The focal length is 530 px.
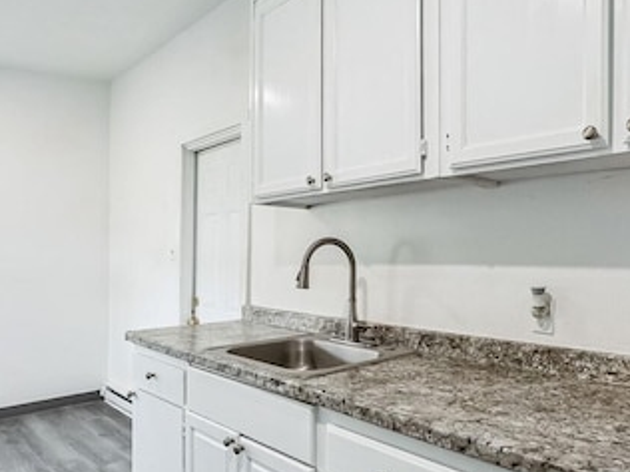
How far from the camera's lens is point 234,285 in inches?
124

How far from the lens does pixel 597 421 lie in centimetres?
103

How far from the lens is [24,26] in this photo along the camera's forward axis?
357cm

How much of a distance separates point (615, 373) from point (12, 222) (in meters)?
4.33

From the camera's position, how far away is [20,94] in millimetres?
4380

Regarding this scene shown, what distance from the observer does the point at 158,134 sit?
12.8 ft

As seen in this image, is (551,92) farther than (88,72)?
No

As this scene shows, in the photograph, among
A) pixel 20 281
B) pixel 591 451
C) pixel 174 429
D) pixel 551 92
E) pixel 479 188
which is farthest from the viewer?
pixel 20 281

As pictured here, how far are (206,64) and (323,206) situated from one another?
1456 millimetres

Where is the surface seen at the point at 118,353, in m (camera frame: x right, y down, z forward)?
(-1.53, 0.95, 4.43)

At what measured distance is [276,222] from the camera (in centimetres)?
270

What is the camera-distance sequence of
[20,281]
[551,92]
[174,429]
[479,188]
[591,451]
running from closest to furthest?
[591,451]
[551,92]
[479,188]
[174,429]
[20,281]

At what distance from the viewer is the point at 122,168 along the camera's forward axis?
4.48 m

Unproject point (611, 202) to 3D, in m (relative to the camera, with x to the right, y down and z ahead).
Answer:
(0.83, -0.09, 1.37)

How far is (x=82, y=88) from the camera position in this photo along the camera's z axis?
463 centimetres

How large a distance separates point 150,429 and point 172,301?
147 cm

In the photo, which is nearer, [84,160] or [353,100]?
[353,100]

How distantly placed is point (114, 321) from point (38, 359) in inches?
23.4

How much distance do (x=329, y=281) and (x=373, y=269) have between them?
282 mm

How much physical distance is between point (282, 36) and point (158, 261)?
2250mm

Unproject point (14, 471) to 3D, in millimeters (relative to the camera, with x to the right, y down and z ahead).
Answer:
(-1697, 1364, 3246)

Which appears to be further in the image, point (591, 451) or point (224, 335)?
point (224, 335)

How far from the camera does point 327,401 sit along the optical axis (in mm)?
1312
